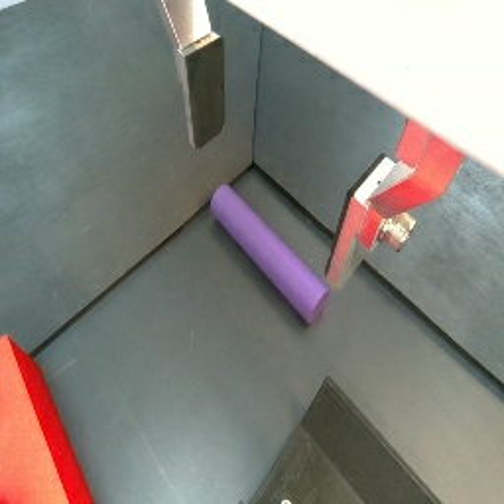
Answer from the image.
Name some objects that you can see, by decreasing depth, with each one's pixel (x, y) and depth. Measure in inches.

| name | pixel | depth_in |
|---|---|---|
| purple cylinder | [282, 266] | 12.1 |
| red block | [38, 463] | 8.1 |

